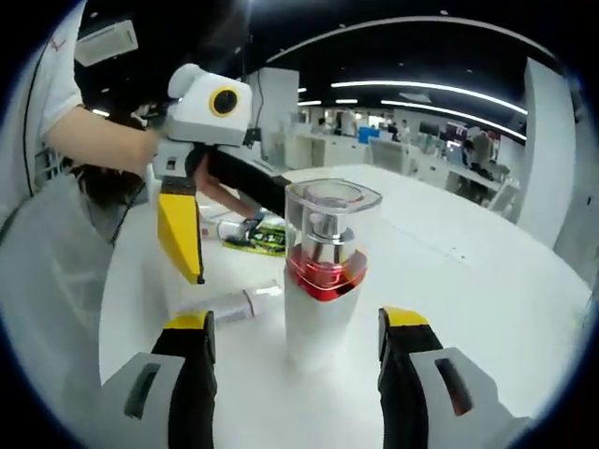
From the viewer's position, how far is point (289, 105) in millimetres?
4078

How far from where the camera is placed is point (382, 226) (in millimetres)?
411

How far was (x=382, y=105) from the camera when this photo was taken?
449.6 centimetres

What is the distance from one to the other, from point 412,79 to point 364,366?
5.334 metres

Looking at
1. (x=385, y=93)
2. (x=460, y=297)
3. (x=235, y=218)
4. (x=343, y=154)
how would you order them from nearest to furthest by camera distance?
(x=460, y=297)
(x=235, y=218)
(x=343, y=154)
(x=385, y=93)

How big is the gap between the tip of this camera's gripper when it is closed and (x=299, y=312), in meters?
0.023

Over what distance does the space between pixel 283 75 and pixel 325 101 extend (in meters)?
1.546

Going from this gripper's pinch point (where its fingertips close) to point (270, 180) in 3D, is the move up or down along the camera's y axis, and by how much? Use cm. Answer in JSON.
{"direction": "up", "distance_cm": 9.4}

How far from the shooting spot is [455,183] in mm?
1774

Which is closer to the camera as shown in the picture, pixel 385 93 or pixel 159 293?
pixel 159 293

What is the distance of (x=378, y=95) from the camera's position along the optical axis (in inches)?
172.71

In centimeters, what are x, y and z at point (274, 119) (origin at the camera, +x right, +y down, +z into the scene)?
(-49.8, -241.0, 403.1)

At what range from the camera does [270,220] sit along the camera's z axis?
0.417 m

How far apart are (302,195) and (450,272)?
1.102ft

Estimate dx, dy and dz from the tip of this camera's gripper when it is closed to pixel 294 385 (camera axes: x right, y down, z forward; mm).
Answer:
(-13, 91, 10)

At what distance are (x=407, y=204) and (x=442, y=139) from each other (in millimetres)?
4832

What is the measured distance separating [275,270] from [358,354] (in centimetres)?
16.5

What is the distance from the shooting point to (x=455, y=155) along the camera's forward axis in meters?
2.375

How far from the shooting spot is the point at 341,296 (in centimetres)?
9.5

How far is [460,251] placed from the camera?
1.045ft

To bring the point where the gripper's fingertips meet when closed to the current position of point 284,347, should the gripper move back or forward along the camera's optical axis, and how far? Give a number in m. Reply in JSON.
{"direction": "forward", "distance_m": 0.049}

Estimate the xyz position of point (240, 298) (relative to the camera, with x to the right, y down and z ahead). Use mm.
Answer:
(-61, 80, 198)

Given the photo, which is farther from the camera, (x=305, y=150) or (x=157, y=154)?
(x=305, y=150)

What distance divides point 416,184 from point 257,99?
4139 millimetres

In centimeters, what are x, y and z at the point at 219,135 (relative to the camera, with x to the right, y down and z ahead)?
(-6.9, -8.1, 15.5)

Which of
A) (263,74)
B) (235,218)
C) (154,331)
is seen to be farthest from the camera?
(263,74)

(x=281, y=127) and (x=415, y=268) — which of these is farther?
(x=281, y=127)
